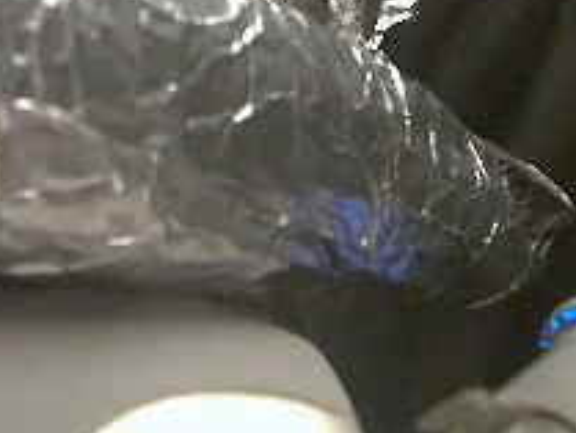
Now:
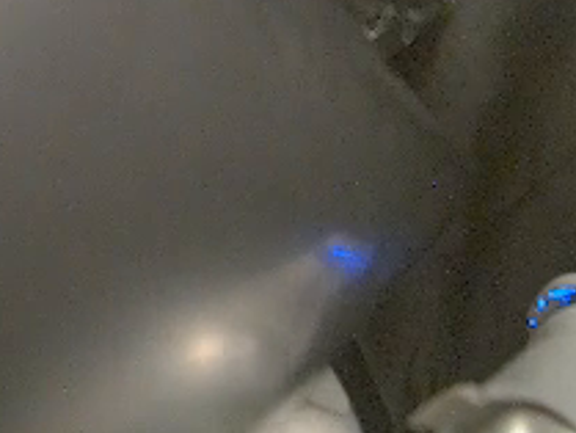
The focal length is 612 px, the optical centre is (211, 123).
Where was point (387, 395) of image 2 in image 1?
out of view
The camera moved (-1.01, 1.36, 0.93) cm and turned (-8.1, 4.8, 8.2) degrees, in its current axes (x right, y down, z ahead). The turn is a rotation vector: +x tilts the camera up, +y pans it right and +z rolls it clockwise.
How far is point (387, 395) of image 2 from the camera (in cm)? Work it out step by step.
Match in image 1: out of view, so can't triangulate
Depth by eye ≈ 45.1 cm
